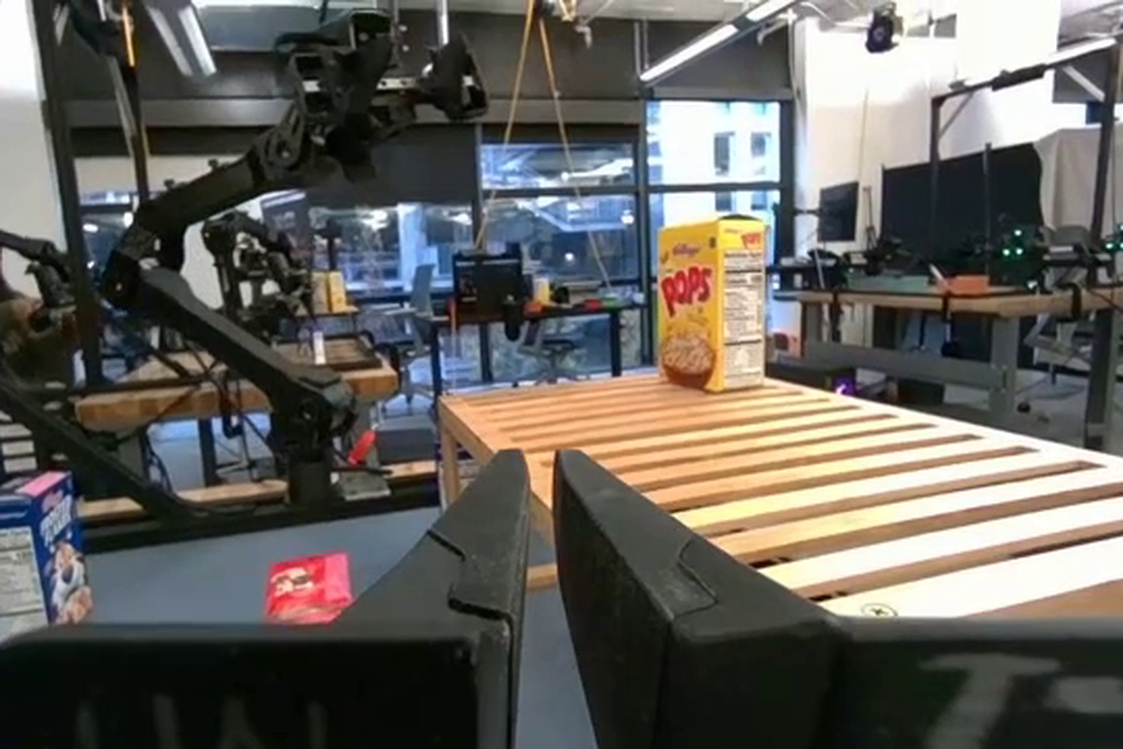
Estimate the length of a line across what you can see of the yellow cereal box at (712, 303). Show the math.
True size ≈ 8.1 cm
Opposite edges: (657, 302), (763, 304)
Apparent size = √((763 - 657)² + (304 - 302)²) = 106 px
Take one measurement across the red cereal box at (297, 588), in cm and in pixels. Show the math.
True size ≈ 4.3 cm
Opposite edges: (267, 588), (350, 588)
Apparent size = 350 - 267 = 83 px
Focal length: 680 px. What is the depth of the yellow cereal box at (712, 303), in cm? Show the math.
Distance = focal length × true size / apparent size = 680 × 8.1 / 106 = 52.0 cm
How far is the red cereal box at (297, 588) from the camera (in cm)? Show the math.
Distance = focal length × true size / apparent size = 680 × 4.3 / 83 = 35.2 cm
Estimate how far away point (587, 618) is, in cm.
8.3
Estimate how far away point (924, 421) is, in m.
0.392
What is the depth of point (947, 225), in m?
3.928
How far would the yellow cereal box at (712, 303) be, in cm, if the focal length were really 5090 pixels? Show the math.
Distance = focal length × true size / apparent size = 5090 × 8.1 / 106 = 389.0 cm
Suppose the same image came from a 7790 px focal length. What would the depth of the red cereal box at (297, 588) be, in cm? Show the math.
Distance = focal length × true size / apparent size = 7790 × 4.3 / 83 = 403.6 cm
